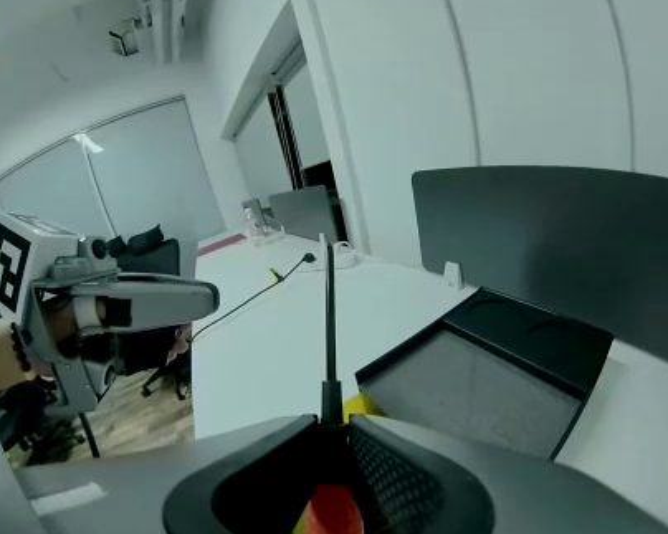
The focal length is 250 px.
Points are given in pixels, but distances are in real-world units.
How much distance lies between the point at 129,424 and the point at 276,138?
7.505ft

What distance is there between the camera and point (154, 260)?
1666 mm

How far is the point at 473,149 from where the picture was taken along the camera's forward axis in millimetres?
493

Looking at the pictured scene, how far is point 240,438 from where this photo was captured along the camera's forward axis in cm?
7.4

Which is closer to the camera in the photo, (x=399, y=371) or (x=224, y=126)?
(x=399, y=371)

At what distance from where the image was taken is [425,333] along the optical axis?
0.311 meters

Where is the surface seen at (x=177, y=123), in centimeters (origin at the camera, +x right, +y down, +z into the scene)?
(-167.7, -159.8, 229.2)

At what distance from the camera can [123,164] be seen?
209.8 centimetres

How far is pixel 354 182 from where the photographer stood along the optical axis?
35.10 inches

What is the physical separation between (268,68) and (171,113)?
1716 millimetres

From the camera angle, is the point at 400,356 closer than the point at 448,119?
Yes

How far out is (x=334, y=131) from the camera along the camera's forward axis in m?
0.847

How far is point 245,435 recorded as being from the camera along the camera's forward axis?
0.252ft

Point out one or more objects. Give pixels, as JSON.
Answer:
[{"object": "shaft", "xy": [331, 321]}]

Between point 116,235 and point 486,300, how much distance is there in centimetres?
319.7

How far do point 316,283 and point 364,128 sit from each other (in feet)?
1.702

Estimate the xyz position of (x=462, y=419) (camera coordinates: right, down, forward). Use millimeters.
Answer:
(125, 144, 198)
